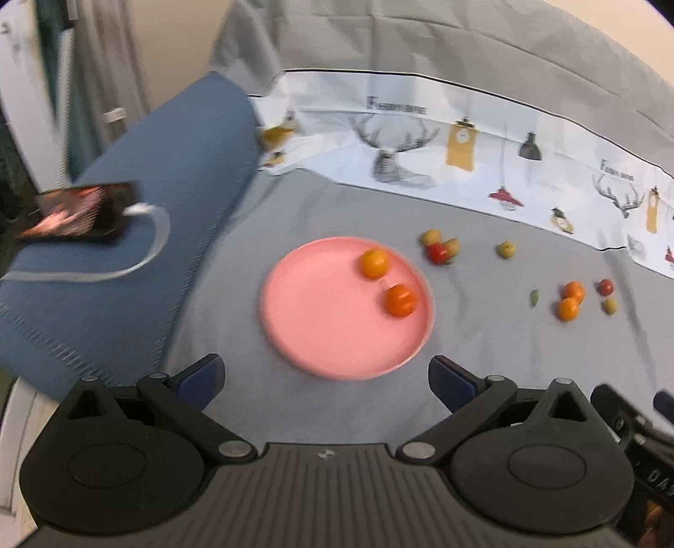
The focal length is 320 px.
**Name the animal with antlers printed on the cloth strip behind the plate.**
A deer

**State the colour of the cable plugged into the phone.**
The cable is white.

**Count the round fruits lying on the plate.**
There are two round fruits on the plate.

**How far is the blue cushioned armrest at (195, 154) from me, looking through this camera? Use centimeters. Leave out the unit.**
37.1

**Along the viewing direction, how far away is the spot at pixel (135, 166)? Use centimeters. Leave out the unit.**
30.9

